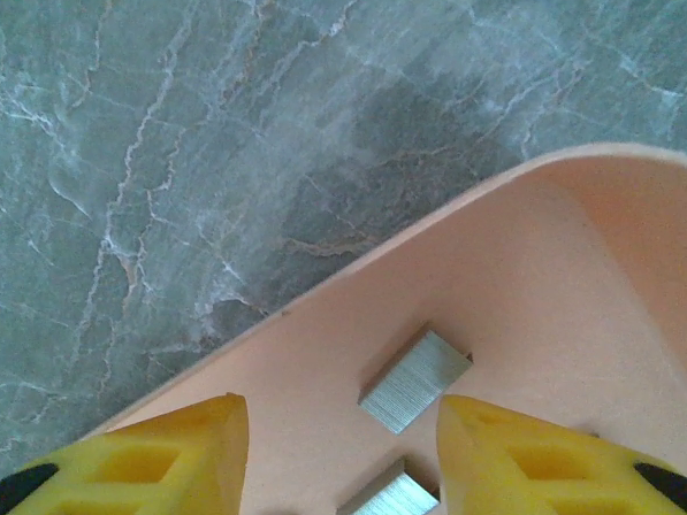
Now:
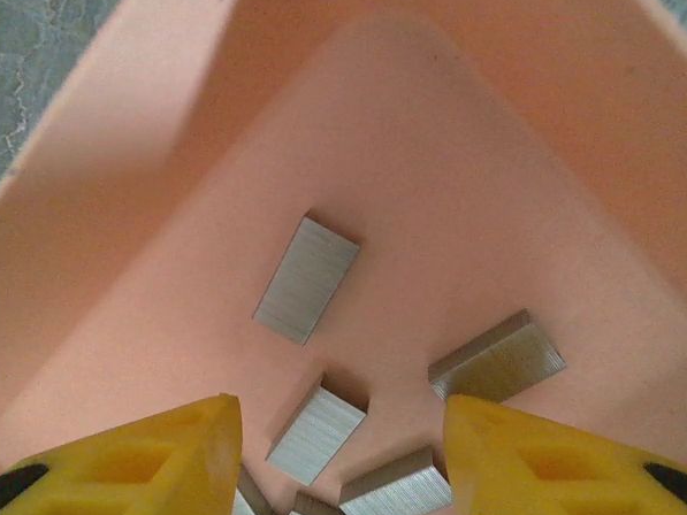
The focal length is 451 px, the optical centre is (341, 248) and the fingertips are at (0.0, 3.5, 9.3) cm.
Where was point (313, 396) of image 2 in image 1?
[395, 478]
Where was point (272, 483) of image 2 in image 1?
out of view
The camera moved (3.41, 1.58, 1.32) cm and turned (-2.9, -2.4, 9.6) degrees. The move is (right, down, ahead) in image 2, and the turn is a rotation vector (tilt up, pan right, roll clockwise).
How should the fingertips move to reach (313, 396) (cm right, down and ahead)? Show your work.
In image 1: (395, 478)
Lens distortion: small
With the camera's turn undone = (395, 478) rotated by (2.9, 2.4, -9.6) degrees = (448, 438)
Parallax in x = 448 - 313 = 135 px
Pixels from centre = 448 - 341 = 107 px
Depth = (focal length * move right - pixels from centre * move ahead) / parallax = (451 * 3.41 - 107 * 1.32) / 135 = (1537.91 - 141.24) / 135 = 1396.67 / 135 = 10.3 cm
Right of the camera = (x - centre x) * depth / focal length = (313 - 341) * 10.3 / 451 = -0.6 cm
Down from the camera = (y - centre y) * depth / focal length = (396 - 248) * 10.3 / 451 = 3.4 cm
From the fingertips = (right, down, depth) - fingertips = (-0.6, 3.4, 10.3) - (0.0, 3.5, 9.3) = (-0.6, -0.1, 1.0) cm
Between the fingers? maybe
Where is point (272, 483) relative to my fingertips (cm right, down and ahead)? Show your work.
In image 1: out of view, so can't triangulate
Depth ~ 11.9 cm
Right of the camera = (x - centre x) * depth / focal length = (272 - 341) * 11.9 / 451 = -1.8 cm
Down from the camera = (y - centre y) * depth / focal length = (483 - 248) * 11.9 / 451 = 6.2 cm
From the fingertips = (right, down, depth) - fingertips = (-1.8, 6.2, 11.9) - (0.0, 3.5, 9.3) = (-1.8, 2.7, 2.6) cm
Between the fingers? no
